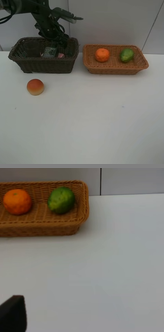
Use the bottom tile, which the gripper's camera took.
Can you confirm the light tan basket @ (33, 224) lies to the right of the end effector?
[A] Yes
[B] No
[B] No

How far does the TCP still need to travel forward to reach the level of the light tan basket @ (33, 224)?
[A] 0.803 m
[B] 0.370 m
[B] 0.370 m

